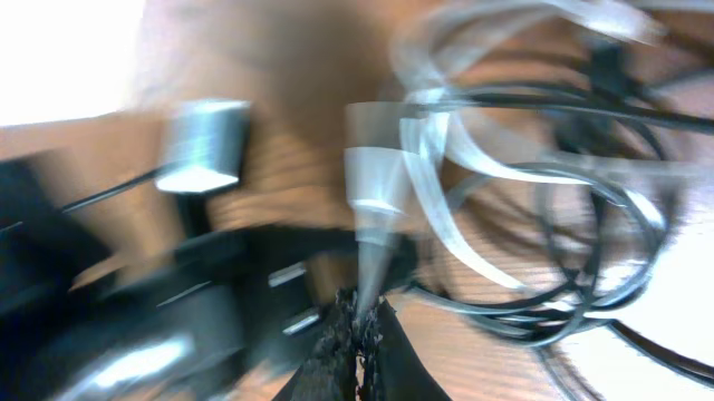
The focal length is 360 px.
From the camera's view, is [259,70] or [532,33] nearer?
[532,33]

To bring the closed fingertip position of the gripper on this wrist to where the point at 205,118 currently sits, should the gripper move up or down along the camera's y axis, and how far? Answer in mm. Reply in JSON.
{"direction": "up", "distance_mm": 72}

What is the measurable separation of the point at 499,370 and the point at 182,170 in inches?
8.24

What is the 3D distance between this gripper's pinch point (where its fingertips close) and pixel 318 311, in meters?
0.066

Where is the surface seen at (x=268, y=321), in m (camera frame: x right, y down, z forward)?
(-0.035, 0.051, 0.149)

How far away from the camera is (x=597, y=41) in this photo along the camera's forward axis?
5.62 inches

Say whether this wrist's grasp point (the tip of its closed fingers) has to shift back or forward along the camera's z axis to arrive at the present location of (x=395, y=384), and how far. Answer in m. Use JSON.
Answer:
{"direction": "back", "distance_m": 0.037}

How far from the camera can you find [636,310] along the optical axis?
0.157m

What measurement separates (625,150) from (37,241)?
0.815 feet

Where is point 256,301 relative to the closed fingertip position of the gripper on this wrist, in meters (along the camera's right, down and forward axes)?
(-0.040, 0.007, 0.053)

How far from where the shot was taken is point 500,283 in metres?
0.202

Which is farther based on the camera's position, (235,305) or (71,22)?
(71,22)

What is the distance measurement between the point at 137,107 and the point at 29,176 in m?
0.543

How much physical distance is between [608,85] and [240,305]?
0.171 meters

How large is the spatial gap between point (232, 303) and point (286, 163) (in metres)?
0.204

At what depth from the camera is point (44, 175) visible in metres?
0.159

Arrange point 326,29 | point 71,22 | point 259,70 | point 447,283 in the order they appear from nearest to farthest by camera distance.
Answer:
1. point 447,283
2. point 326,29
3. point 259,70
4. point 71,22

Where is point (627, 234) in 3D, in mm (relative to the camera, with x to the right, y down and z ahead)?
(116, 15, 152)

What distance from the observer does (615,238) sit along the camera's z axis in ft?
0.511

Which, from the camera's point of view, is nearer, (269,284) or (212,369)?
(212,369)

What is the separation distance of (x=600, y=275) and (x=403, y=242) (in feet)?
0.297

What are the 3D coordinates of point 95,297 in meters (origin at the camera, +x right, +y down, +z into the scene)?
(-0.116, 0.045, 0.161)

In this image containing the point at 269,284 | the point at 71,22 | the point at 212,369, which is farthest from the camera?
the point at 71,22

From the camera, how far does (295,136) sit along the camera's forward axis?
308 millimetres

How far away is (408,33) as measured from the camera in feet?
0.668

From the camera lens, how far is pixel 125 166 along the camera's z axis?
802mm

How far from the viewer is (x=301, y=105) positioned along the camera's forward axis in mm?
291
